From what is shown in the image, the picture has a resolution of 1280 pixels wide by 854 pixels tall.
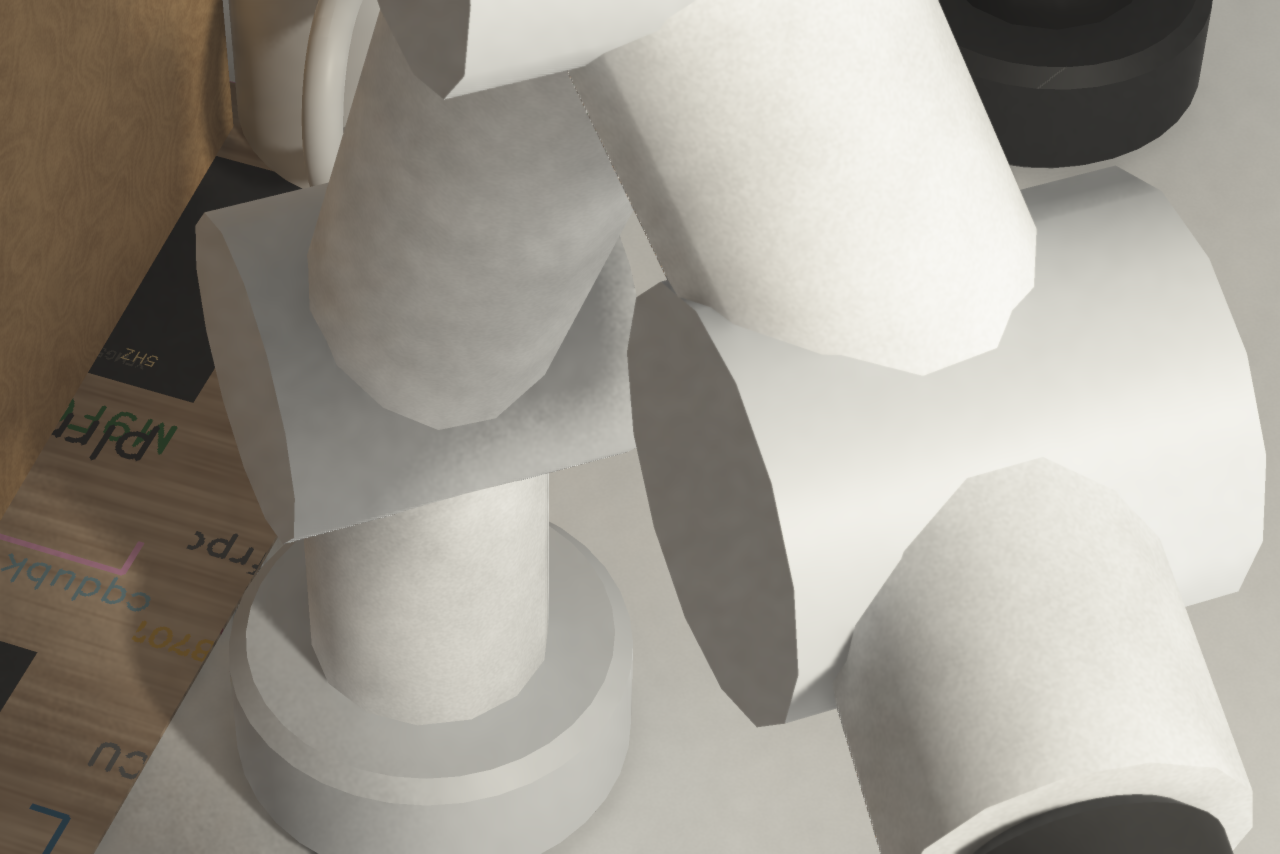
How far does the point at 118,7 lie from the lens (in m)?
0.846

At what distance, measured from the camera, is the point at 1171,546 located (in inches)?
20.31

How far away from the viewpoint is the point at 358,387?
68.2 centimetres

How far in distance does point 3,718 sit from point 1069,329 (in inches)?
14.70

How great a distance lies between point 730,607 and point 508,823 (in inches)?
9.94

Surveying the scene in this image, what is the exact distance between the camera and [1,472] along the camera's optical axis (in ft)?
2.769

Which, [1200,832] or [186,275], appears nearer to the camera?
[1200,832]

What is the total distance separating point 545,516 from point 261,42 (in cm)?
20.5

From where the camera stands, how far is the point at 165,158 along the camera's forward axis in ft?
2.959

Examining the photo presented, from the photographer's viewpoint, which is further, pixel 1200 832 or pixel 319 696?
pixel 319 696

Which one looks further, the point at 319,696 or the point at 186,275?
the point at 186,275

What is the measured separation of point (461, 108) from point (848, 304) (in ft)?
0.268

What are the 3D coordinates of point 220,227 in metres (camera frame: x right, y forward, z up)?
(-0.081, 0.693, 0.038)

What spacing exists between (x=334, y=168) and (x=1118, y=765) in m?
0.220

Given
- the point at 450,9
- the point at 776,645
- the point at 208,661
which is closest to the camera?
the point at 450,9

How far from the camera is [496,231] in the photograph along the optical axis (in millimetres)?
586

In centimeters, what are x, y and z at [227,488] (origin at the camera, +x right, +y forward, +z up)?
(-9.8, 85.9, -1.5)

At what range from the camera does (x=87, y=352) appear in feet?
2.889

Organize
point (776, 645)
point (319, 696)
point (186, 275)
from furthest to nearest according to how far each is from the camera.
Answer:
point (186, 275) > point (319, 696) > point (776, 645)

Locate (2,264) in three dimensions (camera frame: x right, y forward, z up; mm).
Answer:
(-144, 814, 37)

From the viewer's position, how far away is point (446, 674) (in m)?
0.757

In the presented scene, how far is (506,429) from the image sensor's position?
2.286 feet

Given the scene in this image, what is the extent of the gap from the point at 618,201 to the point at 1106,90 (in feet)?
1.179
